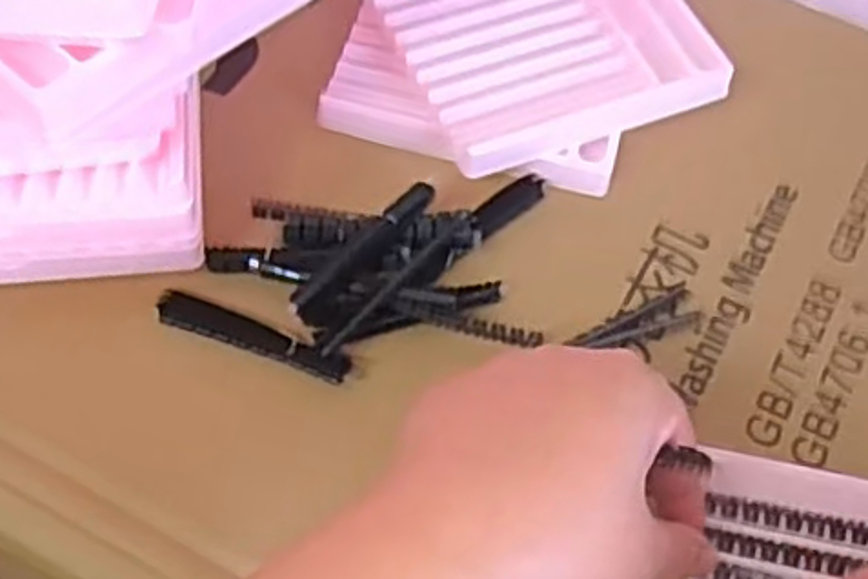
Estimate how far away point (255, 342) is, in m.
0.41
